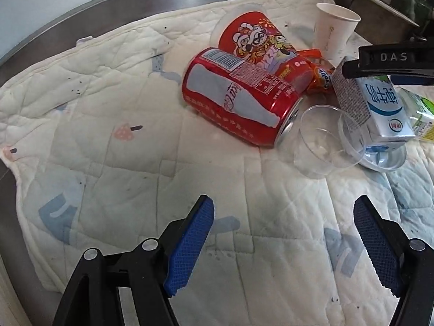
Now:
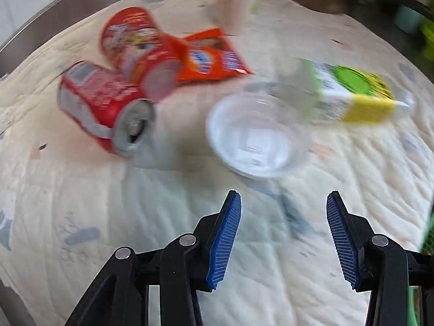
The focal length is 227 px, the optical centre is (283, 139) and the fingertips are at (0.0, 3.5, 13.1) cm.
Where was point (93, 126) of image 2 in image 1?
[259, 113]
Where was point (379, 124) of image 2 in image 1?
out of view
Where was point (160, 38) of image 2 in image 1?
[294, 48]
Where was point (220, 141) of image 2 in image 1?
[352, 143]
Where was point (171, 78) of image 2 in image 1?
[305, 85]
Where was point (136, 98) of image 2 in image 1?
[299, 97]
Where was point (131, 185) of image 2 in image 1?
[273, 175]
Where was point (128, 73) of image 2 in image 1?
[272, 72]
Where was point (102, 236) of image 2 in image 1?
[241, 226]
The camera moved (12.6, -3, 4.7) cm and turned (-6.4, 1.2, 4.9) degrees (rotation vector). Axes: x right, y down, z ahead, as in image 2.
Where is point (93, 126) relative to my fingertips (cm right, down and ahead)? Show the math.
Match in image 1: (259, 113)
Lens distortion: too large to triangulate
Depth by eye ≈ 13.6 cm
Right of the camera ≈ -15.4 cm
Down from the camera ≈ -1.0 cm
Offset = (right, down, depth) − fingertips = (-15.4, -1.0, 13.6) − (0.0, 3.5, 13.1) = (-15.4, -4.5, 0.5) cm
Between the fingers? no
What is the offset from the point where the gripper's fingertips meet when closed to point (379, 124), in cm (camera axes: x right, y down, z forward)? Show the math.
Match in image 1: out of view, so can't triangulate
Depth by eye ≈ 26.1 cm
Right of the camera ≈ 11.7 cm
Down from the camera ≈ -1.8 cm
Offset = (right, down, depth) − fingertips = (11.7, -1.8, 26.1) − (0.0, 3.5, 13.1) = (11.7, -5.3, 13.0) cm
Between the fingers? no
